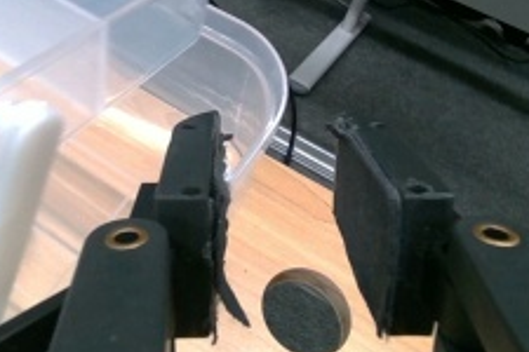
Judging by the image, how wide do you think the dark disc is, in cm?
4.9
